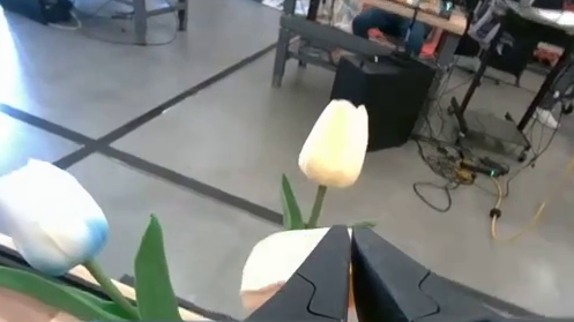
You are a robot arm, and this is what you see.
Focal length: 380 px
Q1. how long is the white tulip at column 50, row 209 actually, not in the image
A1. Approximately 0.044 meters

